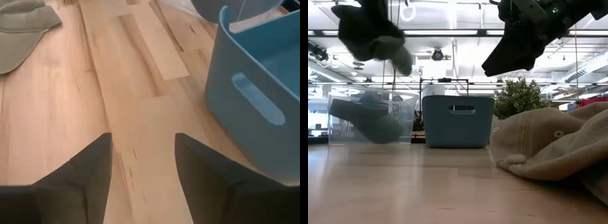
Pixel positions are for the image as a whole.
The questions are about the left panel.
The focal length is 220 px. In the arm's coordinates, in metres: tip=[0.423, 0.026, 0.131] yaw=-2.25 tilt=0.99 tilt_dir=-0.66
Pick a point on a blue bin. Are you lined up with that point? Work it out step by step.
Blue bin: at (277, 91)
Spot straight below the gripper: (140, 204)
Error right in the image ≈ 0.105 m
Error up in the image ≈ 0.056 m
Image right, in the arm's axes = (cos(yaw), sin(yaw)) = (cos(-2.25), sin(-2.25)) = (-0.628, -0.778)
Image up, in the arm's axes = (-sin(yaw), cos(yaw)) = (0.778, -0.628)
Move = error right × image right + error up × image up = 0.105 × (-0.628, -0.778) + 0.056 × (0.778, -0.628) = (-0.022, -0.117) m
New position = tip + move = (0.423, 0.026) + (-0.022, -0.117) = (0.401, -0.091) m
Length of the move = √((-0.022)² + (-0.117)²) = 0.119 m
Lined up (within 0.02 m)? 0.119 ≥ 0.02, so no
